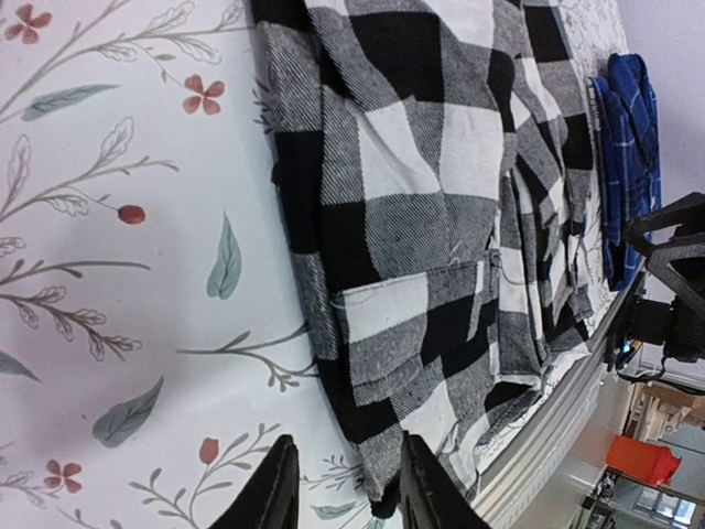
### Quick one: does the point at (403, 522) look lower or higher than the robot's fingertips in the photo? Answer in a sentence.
The point at (403, 522) is lower in the photo.

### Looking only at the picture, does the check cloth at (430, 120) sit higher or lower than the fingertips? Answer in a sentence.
In the picture, the check cloth at (430, 120) appears higher than the fingertips.

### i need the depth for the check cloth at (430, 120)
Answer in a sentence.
Seen from the camera, the check cloth at (430, 120) lies at a depth of 14.5 centimetres.

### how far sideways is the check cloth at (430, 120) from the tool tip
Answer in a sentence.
Compared with the fingertips, the check cloth at (430, 120) sits off to the side by 3.2 centimetres right.

